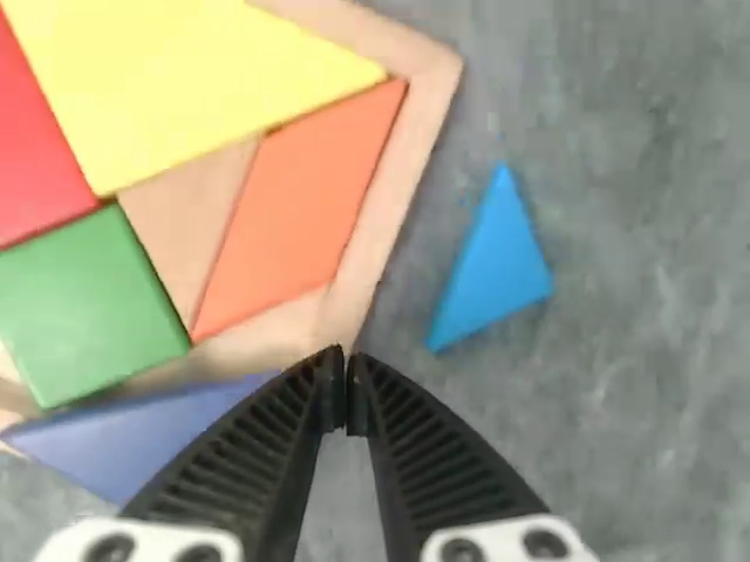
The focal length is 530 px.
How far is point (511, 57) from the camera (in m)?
0.130
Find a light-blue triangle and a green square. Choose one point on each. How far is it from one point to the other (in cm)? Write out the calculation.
Light-blue triangle: pixel (492, 264), depth ≈ 12.8 cm
Green square: pixel (83, 305), depth ≈ 11.7 cm
Gap in the image plane ≈ 9.3 cm
Depth gap = 12.8 − 11.7 = 1.1 cm
Total distance = √(gap in the image plane² + depth gap²) = √(9.3² + 1.1²) = 9.4 cm
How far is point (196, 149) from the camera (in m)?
0.115
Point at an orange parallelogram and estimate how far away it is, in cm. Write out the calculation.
Location: (304, 210)
Edges: (242, 189), (351, 231)
Size in the image = √((351 − 242)² + (231 − 189)²) = 117 px
Actual size ≈ 2.6 cm
Distance from the camera = focal length × actual size / size in the image = 530 × 2.6 / 117 = 11.8 cm
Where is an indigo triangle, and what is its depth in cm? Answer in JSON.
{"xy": [130, 433], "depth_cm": 11.7}
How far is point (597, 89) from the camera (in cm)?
13.3
